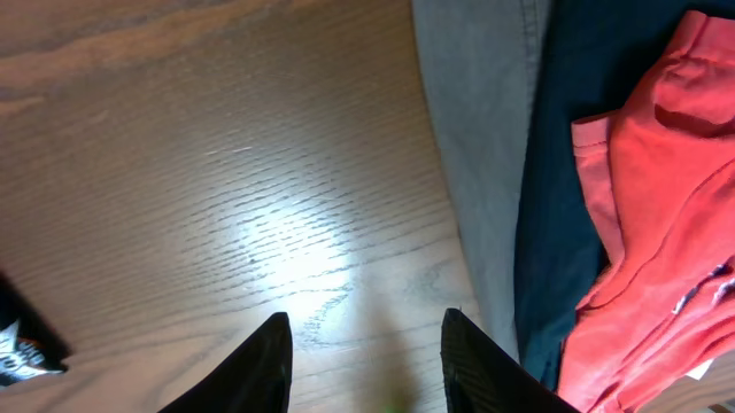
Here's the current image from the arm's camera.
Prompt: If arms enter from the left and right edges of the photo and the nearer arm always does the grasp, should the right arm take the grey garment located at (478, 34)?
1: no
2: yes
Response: 2: yes

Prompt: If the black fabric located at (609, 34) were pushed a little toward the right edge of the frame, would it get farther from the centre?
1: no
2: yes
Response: 2: yes

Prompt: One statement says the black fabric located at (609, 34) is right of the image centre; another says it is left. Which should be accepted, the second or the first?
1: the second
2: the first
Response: 2: the first

